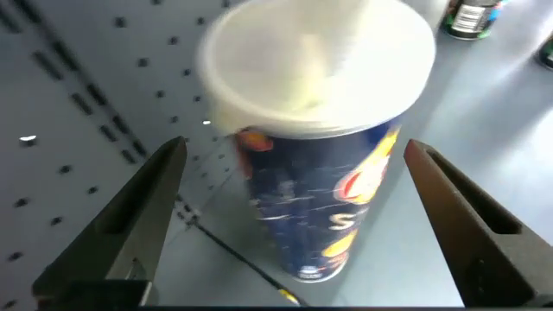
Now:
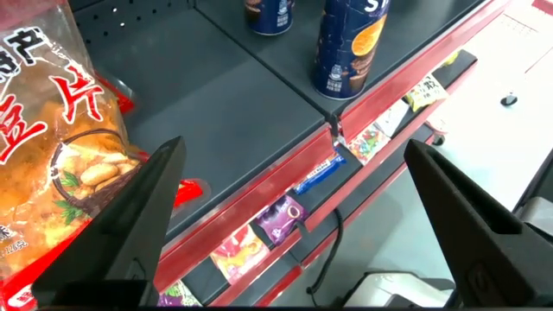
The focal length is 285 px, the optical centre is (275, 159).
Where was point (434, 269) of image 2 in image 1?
out of view
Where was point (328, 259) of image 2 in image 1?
out of view
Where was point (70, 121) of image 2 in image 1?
out of view
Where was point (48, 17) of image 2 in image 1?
out of view
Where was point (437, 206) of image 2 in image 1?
on the gripper
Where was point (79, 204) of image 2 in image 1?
out of view
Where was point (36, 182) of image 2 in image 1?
out of view
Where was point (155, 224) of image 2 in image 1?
on the gripper
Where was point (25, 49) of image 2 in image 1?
out of view
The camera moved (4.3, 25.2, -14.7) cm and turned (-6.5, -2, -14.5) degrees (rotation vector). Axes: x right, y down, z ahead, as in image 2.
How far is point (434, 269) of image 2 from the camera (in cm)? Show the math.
In image 1: out of view, so can't triangulate
Estimated depth ≈ 116.3 cm
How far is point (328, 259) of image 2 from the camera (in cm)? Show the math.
In image 1: out of view, so can't triangulate
Estimated depth ≈ 110.8 cm
